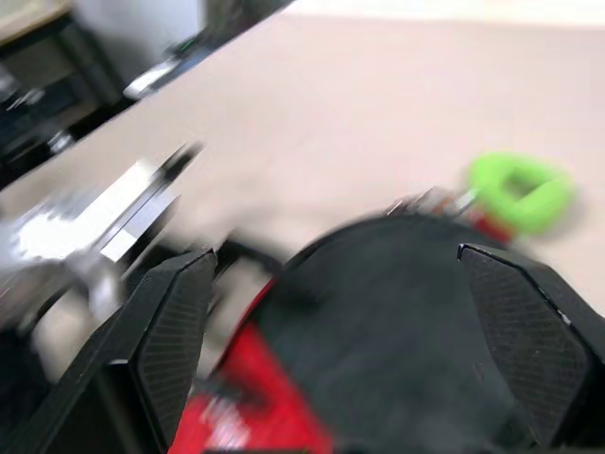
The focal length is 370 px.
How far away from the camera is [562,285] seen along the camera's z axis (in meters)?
0.075

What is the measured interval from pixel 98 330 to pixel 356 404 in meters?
0.156

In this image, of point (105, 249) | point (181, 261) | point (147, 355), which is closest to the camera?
point (147, 355)

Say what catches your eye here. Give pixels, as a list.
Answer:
- tag [521, 185]

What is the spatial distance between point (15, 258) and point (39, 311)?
4.6 cm

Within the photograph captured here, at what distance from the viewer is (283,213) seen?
357mm

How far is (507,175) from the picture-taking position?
28.1 cm

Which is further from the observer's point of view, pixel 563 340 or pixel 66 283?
pixel 66 283

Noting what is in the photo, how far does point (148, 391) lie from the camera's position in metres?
0.063

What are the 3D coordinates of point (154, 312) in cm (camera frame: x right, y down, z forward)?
(-2.6, 1.6, 6.8)

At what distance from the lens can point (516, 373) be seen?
0.080 metres

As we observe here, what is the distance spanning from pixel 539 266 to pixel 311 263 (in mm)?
185

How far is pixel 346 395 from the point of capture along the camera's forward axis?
0.642ft

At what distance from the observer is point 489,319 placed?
92 millimetres

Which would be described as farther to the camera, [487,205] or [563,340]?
[487,205]

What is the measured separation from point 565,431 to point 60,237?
0.225 m

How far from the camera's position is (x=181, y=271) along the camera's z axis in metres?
0.081

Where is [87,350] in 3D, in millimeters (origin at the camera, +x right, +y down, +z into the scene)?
(-36, 21, 64)
